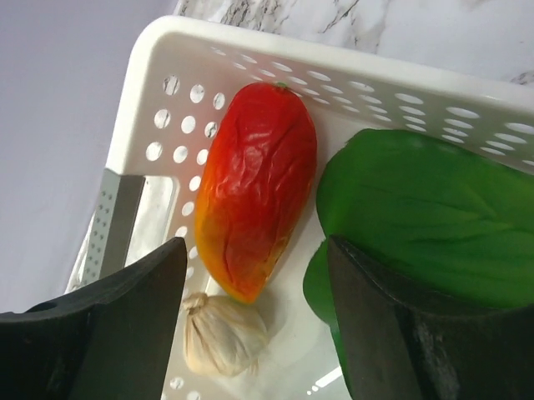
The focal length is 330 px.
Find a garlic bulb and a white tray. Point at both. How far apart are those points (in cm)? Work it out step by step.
Garlic bulb: pixel (220, 332), depth ≈ 17.4 cm
White tray: pixel (333, 67), depth ≈ 9.4 cm
Difference across the image ≈ 11.8 cm
Depth difference = 17.4 - 9.4 = 8.0 cm
Straight-line distance = sqrt(difference across the image^2 + depth difference^2) = sqrt(11.8^2 + 8.0^2) = 14.3 cm
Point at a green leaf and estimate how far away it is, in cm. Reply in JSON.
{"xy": [425, 216], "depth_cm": 12.6}
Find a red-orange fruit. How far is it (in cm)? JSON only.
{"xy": [254, 167], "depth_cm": 14.0}
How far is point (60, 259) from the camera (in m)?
0.288
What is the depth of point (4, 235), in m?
0.234
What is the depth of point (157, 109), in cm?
13.9
